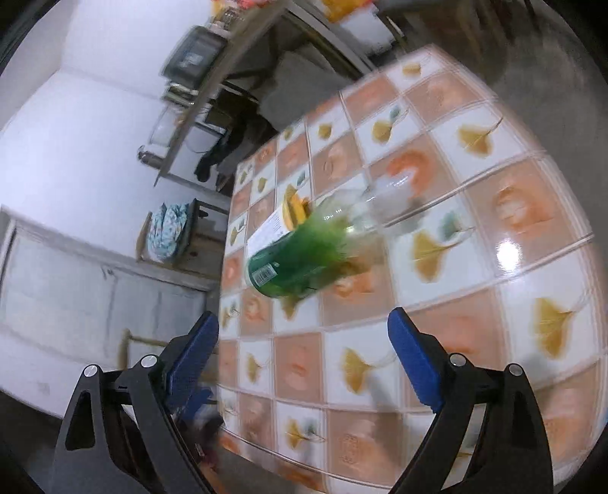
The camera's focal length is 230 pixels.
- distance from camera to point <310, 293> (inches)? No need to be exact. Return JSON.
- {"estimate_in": 12}
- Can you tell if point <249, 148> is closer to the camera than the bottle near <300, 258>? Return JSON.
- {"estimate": false}
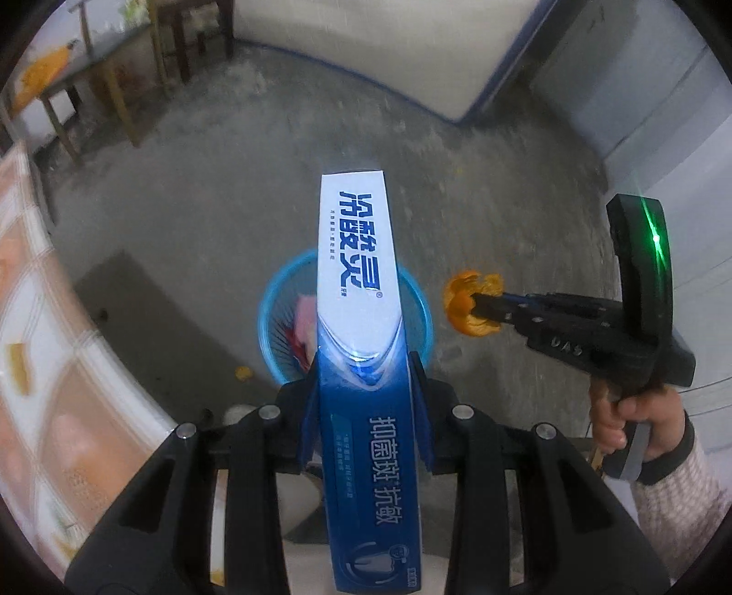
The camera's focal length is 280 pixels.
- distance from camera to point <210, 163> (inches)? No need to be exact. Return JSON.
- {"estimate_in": 26}
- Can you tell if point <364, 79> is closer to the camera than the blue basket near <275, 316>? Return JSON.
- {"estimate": false}
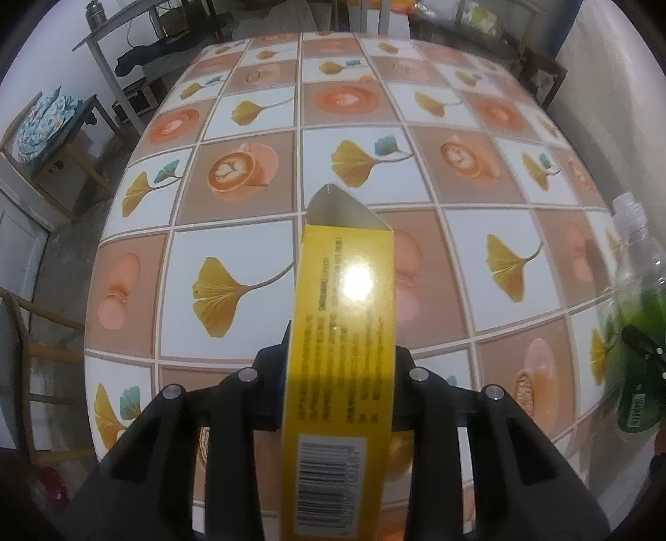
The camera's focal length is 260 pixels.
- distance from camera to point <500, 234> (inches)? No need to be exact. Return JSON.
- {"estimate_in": 6}
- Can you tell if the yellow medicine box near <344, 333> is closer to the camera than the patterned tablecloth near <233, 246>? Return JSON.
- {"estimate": true}
